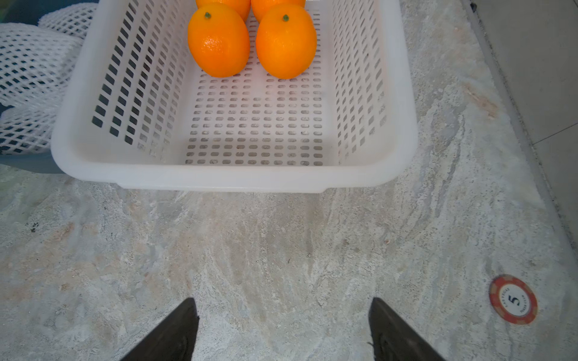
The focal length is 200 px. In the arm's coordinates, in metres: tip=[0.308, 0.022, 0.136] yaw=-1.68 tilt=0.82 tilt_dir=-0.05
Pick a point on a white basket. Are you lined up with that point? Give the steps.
White basket: pixel (157, 125)
Where the gripper would land if lowered vertically: (288, 287)
Offset right in the picture ≈ -0.149 m
Offset up in the picture ≈ 0.161 m
Picture right, in the arm's axes = (cos(yaw), sin(yaw)) = (cos(-1.68), sin(-1.68)) = (-0.109, -0.994)
Picture up, in the arm's axes = (-sin(yaw), cos(yaw)) = (0.994, -0.109)
Move = offset right × picture right + offset up × picture up = -0.149 × (-0.109, -0.994) + 0.161 × (0.994, -0.109) = (0.176, 0.131) m
Goal = tip + move = (0.308, 0.022) + (0.176, 0.131) = (0.484, 0.153) m
Distance to move = √(0.176² + 0.131²) = 0.219 m
Lined up (within 0.02 m)? 0.219 ≥ 0.02, so no
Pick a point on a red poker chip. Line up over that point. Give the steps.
Red poker chip: pixel (512, 298)
Where the gripper would land if lowered vertically: (288, 287)
Offset right in the picture ≈ 0.220 m
Offset up in the picture ≈ -0.007 m
Picture right, in the arm's axes = (cos(yaw), sin(yaw)) = (cos(-1.68), sin(-1.68)) = (-0.109, -0.994)
Picture up, in the arm's axes = (-sin(yaw), cos(yaw)) = (0.994, -0.109)
Move = offset right × picture right + offset up × picture up = 0.220 × (-0.109, -0.994) + (-0.007) × (0.994, -0.109) = (-0.031, -0.218) m
Goal = tip + move = (0.308, 0.022) + (-0.031, -0.218) = (0.277, -0.196) m
Distance to move = √((-0.031)² + (-0.218)²) = 0.220 m
Lined up to begin with (within 0.02 m)? 0.220 ≥ 0.02, so no
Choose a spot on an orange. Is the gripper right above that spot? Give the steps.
Orange: pixel (219, 45)
Where the gripper would land if lowered vertically: (288, 287)
Offset right in the picture ≈ -0.077 m
Offset up in the picture ≈ 0.245 m
Picture right, in the arm's axes = (cos(yaw), sin(yaw)) = (cos(-1.68), sin(-1.68)) = (-0.109, -0.994)
Picture up, in the arm's axes = (-sin(yaw), cos(yaw)) = (0.994, -0.109)
Move = offset right × picture right + offset up × picture up = -0.077 × (-0.109, -0.994) + 0.245 × (0.994, -0.109) = (0.252, 0.050) m
Goal = tip + move = (0.308, 0.022) + (0.252, 0.050) = (0.560, 0.072) m
Distance to move = √(0.252² + 0.050²) = 0.257 m
Lined up (within 0.02 m)? 0.257 ≥ 0.02, so no
